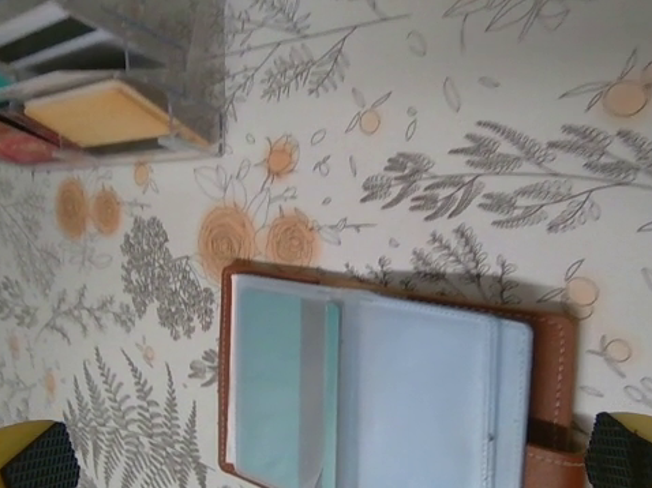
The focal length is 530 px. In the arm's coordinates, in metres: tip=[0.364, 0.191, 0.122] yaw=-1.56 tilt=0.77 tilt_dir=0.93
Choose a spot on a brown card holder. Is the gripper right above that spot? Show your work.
Brown card holder: at (553, 465)
Going straight down, the gripper lands at: (509, 348)
Gap right in the picture ~ 0.013 m
Gap up in the picture ~ -0.035 m
Picture right, in the arm's axes = (cos(yaw), sin(yaw)) = (cos(-1.56), sin(-1.56)) = (0.011, -1.000)
Picture up, in the arm's axes = (-sin(yaw), cos(yaw)) = (1.000, 0.011)
Move = gap right * picture right + gap up * picture up = 0.013 * (0.011, -1.000) + (-0.035) * (1.000, 0.011) = (-0.035, -0.013) m
New position = tip + move = (0.364, 0.191) + (-0.035, -0.013) = (0.329, 0.178) m
Distance to move = sqrt((-0.035)**2 + (-0.013)**2) = 0.037 m
Lined up (within 0.02 m)? 0.037 >= 0.02, so no
